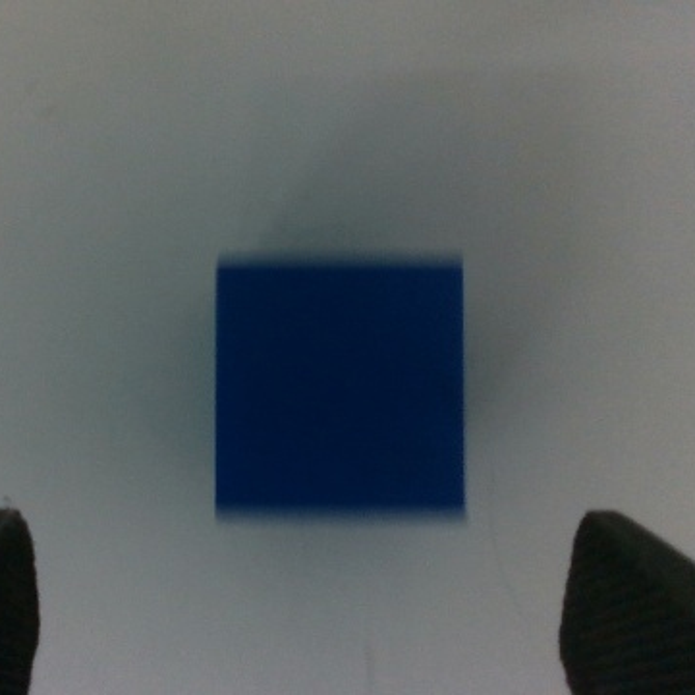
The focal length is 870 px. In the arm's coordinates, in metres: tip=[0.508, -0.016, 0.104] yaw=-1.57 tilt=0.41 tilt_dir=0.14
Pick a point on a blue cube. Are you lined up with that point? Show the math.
Blue cube: at (338, 389)
Going straight down, the gripper lands at: (300, 521)
Offset right in the image ≈ 0.007 m
Offset up in the image ≈ 0.026 m
Image right, in the arm's axes = (cos(yaw), sin(yaw)) = (cos(-1.57), sin(-1.57)) = (0.001, -1.000)
Image up, in the arm's axes = (-sin(yaw), cos(yaw)) = (1.000, 0.001)
Move = offset right * image right + offset up * image up = 0.007 * (0.001, -1.000) + 0.026 * (1.000, 0.001) = (0.026, -0.007) m
Target = tip + move = (0.508, -0.016) + (0.026, -0.007) = (0.534, -0.023) m
Length of the move = sqrt(0.026^2 + (-0.007)^2) = 0.027 m
Lined up (within 0.02 m)? 0.027 >= 0.02, so no
